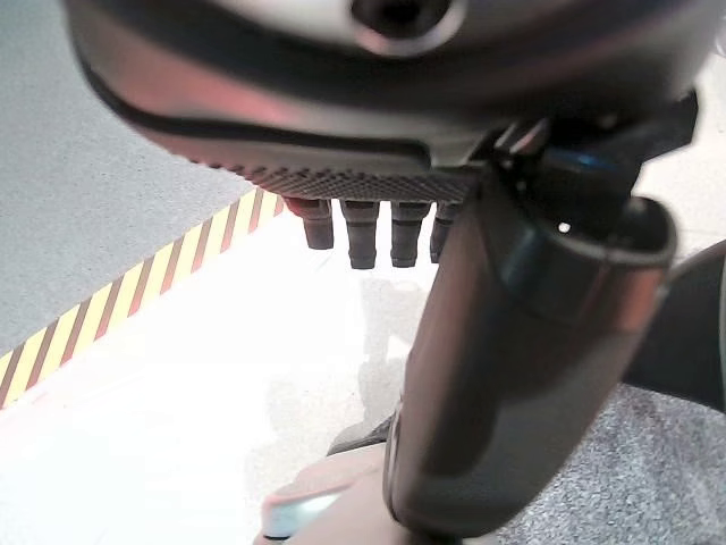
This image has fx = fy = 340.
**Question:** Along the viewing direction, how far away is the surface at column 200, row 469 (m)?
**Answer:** The camera is 0.485 m from the surface at column 200, row 469.

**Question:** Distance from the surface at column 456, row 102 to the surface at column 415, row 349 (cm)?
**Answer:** Approximately 4.9 cm.

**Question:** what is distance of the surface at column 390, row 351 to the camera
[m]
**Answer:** It's 0.543 m away.

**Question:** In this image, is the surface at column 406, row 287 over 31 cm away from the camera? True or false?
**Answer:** true

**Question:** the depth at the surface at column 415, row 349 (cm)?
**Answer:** Looks like 7.8 cm.

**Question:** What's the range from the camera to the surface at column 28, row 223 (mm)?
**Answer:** Roughly 605 mm.

